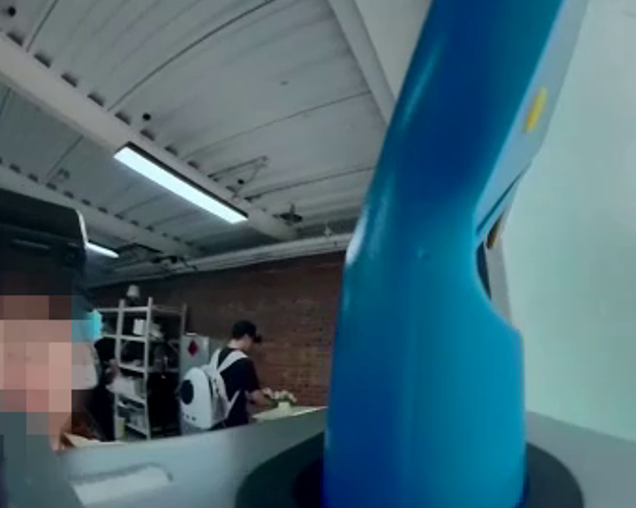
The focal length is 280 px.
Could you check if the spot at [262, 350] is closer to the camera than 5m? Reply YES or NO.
YES

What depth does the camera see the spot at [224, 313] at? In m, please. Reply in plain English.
From the viewpoint of this photo, the spot at [224, 313] is 3.92m away.

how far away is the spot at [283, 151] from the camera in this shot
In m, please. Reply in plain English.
The camera is separated from the spot at [283, 151] by 2.25m.

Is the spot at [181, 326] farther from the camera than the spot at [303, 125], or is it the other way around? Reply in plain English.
Of the spot at [181, 326] and the spot at [303, 125], the camera is farther from the spot at [181, 326].

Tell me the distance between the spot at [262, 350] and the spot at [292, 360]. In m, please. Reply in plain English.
A straight line from the spot at [262, 350] to the spot at [292, 360] would be 0.44m long.

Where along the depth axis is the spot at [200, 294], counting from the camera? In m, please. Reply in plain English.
Seen from the camera, the spot at [200, 294] lies at a depth of 4.23m.

